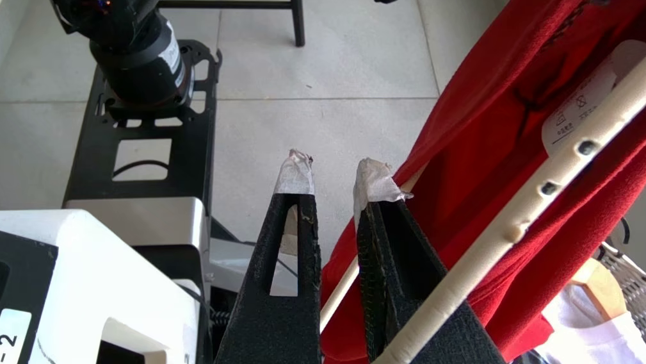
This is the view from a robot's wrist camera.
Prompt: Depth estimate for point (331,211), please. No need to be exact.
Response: 97 cm

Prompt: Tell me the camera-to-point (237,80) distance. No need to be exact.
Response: 116 cm

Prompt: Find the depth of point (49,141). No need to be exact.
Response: 104 cm

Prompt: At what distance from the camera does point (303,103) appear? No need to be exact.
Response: 113 cm

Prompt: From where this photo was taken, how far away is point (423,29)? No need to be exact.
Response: 129 cm

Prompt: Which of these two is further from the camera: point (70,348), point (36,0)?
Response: point (36,0)

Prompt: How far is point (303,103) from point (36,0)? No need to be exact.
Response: 100 cm

